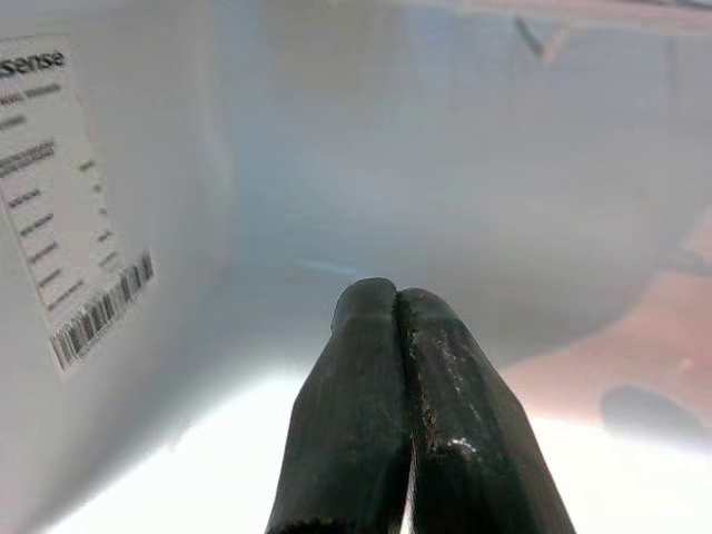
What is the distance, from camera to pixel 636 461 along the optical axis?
221 millimetres

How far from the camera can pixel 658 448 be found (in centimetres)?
22.7

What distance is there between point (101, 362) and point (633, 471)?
0.820 ft

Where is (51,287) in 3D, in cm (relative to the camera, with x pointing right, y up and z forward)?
(-10.4, -1.0, 15.3)

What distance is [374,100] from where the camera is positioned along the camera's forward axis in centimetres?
22.5

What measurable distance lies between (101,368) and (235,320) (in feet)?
0.294

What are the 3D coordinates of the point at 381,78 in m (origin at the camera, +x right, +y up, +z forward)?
(0.012, 0.088, 0.217)

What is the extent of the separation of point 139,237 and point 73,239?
37 millimetres

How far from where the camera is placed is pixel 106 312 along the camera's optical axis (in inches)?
7.19

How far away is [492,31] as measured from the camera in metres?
0.198

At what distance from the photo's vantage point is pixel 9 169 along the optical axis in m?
0.129

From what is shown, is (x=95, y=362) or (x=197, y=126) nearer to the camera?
(x=95, y=362)

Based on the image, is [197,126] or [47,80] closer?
[47,80]

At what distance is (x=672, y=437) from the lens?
9.17 inches

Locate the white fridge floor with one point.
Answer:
[223,467]

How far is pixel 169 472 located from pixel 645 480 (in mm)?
222

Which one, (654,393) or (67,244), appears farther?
(654,393)

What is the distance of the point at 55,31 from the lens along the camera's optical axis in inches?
5.30
